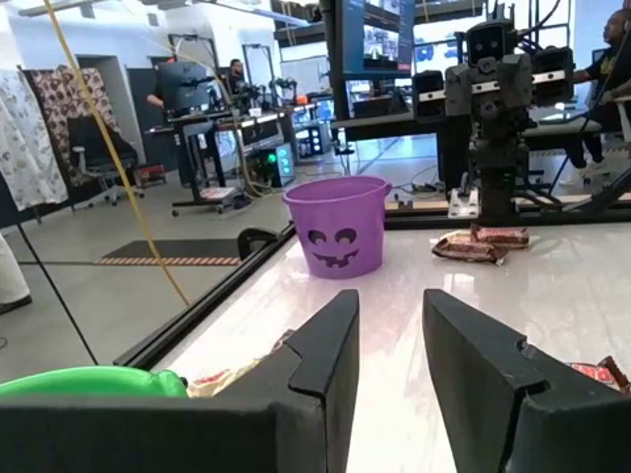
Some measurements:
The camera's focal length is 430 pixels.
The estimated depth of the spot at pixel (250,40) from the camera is 5.981 metres.
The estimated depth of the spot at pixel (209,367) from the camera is 0.447 metres.
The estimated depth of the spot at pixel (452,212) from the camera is 0.733 metres.
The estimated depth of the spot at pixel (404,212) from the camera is 0.794 metres.
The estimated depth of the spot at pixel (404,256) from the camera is 0.633 metres.
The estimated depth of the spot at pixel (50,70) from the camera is 5.795 metres.
